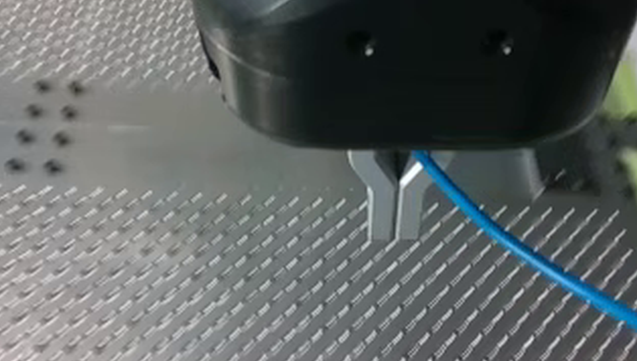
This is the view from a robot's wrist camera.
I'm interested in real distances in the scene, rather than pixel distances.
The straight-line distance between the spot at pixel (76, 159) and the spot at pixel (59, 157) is 0.5 inches.
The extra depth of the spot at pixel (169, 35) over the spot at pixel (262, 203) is 4.3 inches.
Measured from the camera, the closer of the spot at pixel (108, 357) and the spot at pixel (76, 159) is the spot at pixel (108, 357).
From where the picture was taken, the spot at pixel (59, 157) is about 21.0 inches away.
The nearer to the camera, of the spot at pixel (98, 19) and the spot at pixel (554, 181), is the spot at pixel (554, 181).
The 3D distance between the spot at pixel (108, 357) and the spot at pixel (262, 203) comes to 6.5 inches.
